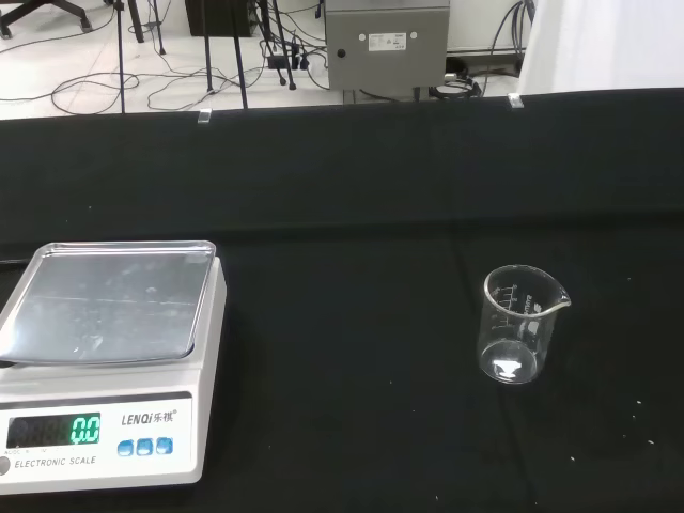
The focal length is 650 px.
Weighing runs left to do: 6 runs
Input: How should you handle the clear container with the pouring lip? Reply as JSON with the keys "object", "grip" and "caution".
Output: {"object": "glass beaker", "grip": "close gently around the sides of the body", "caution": "avoid squeezing hard or knocking it, as glass can break"}
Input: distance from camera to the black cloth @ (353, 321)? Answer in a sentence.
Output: The camera is 69 cm from the black cloth @ (353, 321).
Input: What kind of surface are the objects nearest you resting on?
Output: They are resting on a surface covered with black cloth.
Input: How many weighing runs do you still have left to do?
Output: You have 6 runs left to do.
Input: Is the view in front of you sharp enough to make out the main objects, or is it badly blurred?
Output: It is sharp enough to make out the main objects clearly.
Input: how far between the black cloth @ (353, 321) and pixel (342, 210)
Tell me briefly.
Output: Approximately 20 cm.
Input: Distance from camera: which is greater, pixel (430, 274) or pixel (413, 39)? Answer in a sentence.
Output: Pixel (413, 39) is deeper.
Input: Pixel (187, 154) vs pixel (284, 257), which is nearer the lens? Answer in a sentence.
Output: It looks like pixel (284, 257) is nearer.
